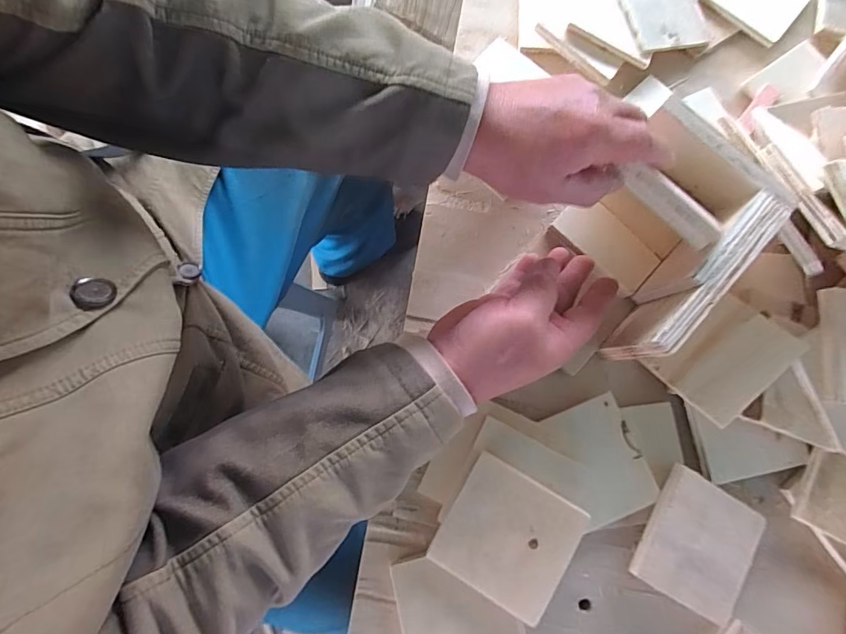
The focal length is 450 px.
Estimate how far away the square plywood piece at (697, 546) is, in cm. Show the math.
Opposite edges: (728, 493), (672, 600)
True size ≈ 9.7 cm
Size in the image = sqrt((728 - 672)^2 + (600 - 493)^2) = 121 px
Distance = focal length * true size / size in the image = 450 * 9.7 / 121 = 36.1 cm
